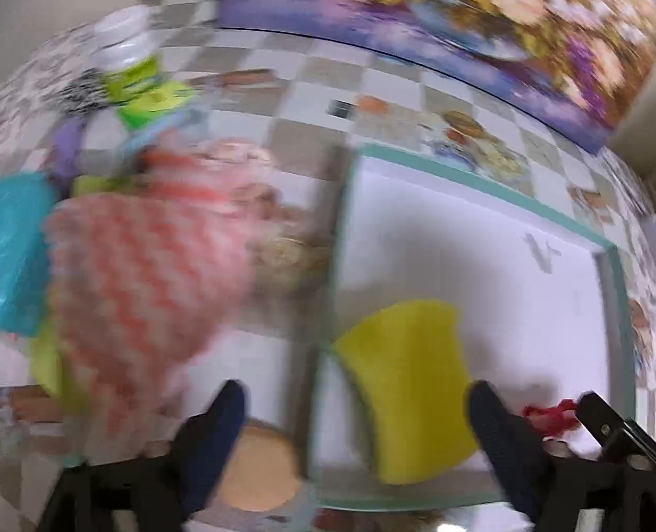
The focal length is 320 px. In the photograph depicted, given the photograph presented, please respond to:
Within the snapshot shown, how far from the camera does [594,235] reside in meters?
0.24

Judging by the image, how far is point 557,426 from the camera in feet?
0.50

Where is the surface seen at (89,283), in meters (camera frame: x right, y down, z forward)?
(-0.100, 0.004, 0.107)

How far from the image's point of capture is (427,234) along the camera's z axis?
229 mm

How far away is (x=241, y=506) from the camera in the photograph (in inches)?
5.24

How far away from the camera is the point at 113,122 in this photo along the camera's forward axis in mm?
239

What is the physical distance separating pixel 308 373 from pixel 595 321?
27.7 cm

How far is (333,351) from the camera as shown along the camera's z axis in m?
0.16

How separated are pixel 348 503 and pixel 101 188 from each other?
0.25 meters

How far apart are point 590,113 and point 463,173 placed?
12.97 inches

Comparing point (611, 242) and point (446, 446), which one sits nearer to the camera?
point (446, 446)

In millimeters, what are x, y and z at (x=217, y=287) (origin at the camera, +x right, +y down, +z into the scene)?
(-55, 10, 153)

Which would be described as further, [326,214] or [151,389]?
[326,214]

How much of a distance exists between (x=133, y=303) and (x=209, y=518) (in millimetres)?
132

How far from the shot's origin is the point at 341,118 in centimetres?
27.0

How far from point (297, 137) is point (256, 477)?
246 mm

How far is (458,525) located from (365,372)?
0.14m

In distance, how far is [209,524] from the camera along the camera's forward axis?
13.2 cm

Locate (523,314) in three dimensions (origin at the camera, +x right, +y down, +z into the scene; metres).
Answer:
(0.154, 0.036, 0.217)

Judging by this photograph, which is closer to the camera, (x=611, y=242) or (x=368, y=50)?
(x=611, y=242)

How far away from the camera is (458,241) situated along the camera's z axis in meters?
0.23

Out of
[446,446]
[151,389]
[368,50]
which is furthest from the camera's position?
[368,50]

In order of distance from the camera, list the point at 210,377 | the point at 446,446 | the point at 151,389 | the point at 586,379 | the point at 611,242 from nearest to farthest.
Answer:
the point at 151,389 → the point at 446,446 → the point at 210,377 → the point at 586,379 → the point at 611,242
